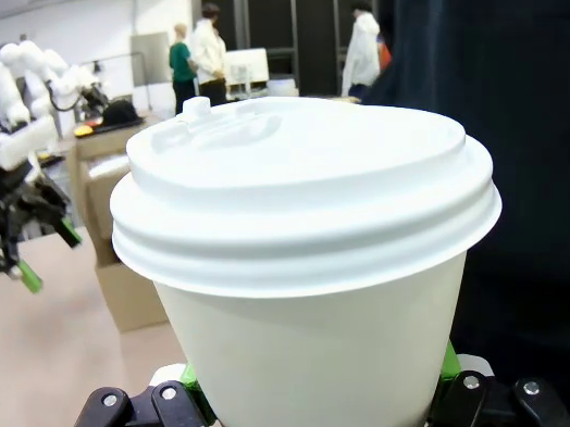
Q1. Between the cup at column 307, row 284 and the surface at column 214, row 8, what's the distance? Reply in plain English.
A1. Roughly 438.7 centimeters in a straight line.

Q2. Estimate the camera's range to the cup at column 307, row 284. Reply in plain English.
A2. Estimated at 5.9 centimeters.

Q3. What's the camera's distance to the surface at column 310, row 268? Reply in plain English.
A3. Maybe 5.9 centimeters.

Q4. The surface at column 294, row 410 — depth? Reply in plain English.
A4. Estimated at 7.9 centimeters.

Q5. Depth order question: does the surface at column 162, row 393 come after the surface at column 38, row 190 going away from the camera? Reply YES or NO.
A5. NO

Q6. Need to know the nearer one: the surface at column 267, row 309 or the surface at column 252, row 426. Reply in plain English.
A6. That would be the surface at column 267, row 309.

